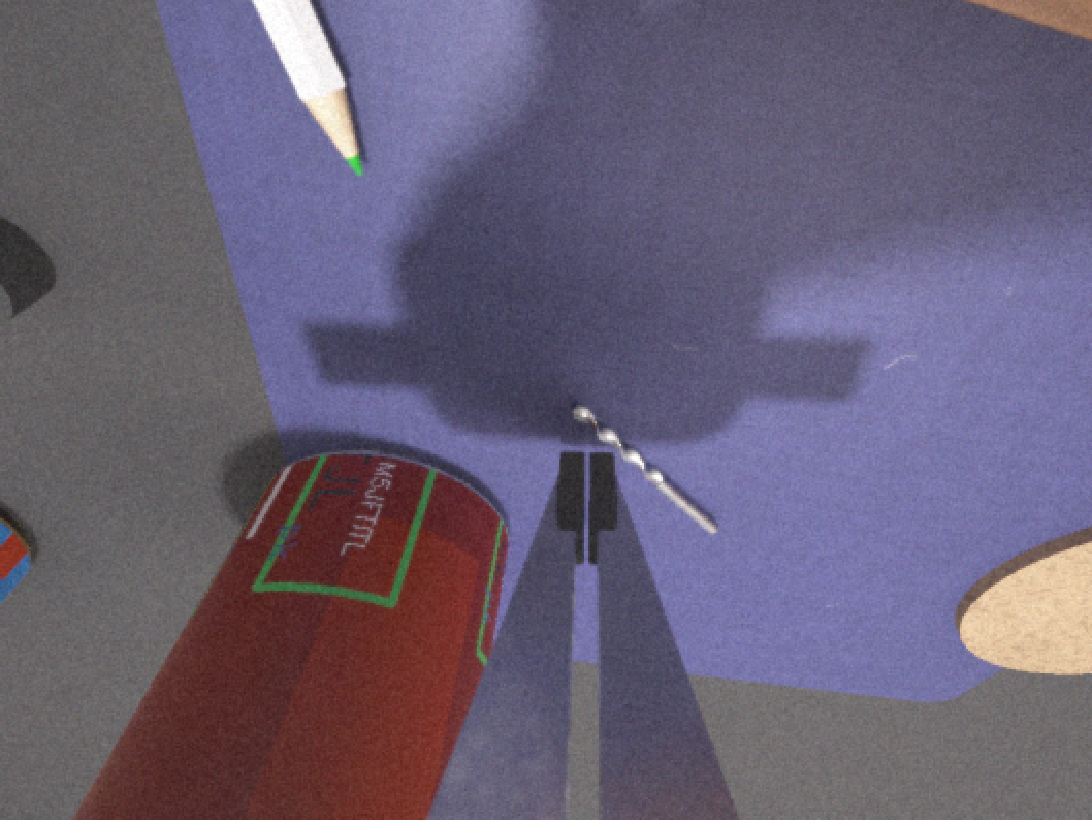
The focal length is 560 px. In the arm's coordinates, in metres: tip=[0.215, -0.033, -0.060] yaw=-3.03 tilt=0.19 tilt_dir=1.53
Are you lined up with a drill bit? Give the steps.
Drill bit: pixel (647, 469)
Where the gripper would land: (588, 436)
Offset right in the picture ~ 0.016 m
Offset up in the picture ~ -0.010 m
Picture right, in the arm's axes = (cos(yaw), sin(yaw)) = (cos(-3.03), sin(-3.03)) = (-0.994, -0.111)
Picture up, in the arm's axes = (-sin(yaw), cos(yaw)) = (0.111, -0.994)
Move = offset right * picture right + offset up * picture up = 0.016 * (-0.994, -0.111) + (-0.010) * (0.111, -0.994) = (-0.017, 0.008) m
Goal = tip + move = (0.215, -0.033) + (-0.017, 0.008) = (0.198, -0.025) m
Distance to move = sqrt((-0.017)**2 + 0.008**2) = 0.019 m
Lined up (within 0.02 m)? 0.019 < 0.02, so yes
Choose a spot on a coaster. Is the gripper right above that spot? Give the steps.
Coaster: pixel (1070, 604)
Where the gripper would land: (588, 436)
Offset right in the picture ~ 0.155 m
Offset up in the picture ~ -0.068 m
Picture right, in the arm's axes = (cos(yaw), sin(yaw)) = (cos(-3.03), sin(-3.03)) = (-0.994, -0.111)
Picture up, in the arm's axes = (-sin(yaw), cos(yaw)) = (0.111, -0.994)
Move = offset right * picture right + offset up * picture up = 0.155 * (-0.994, -0.111) + (-0.068) * (0.111, -0.994) = (-0.162, 0.050) m
Goal = tip + move = (0.215, -0.033) + (-0.162, 0.050) = (0.053, 0.017) m
Distance to move = sqrt((-0.162)**2 + 0.050**2) = 0.170 m
Lined up (within 0.02 m)? 0.170 >= 0.02, so no
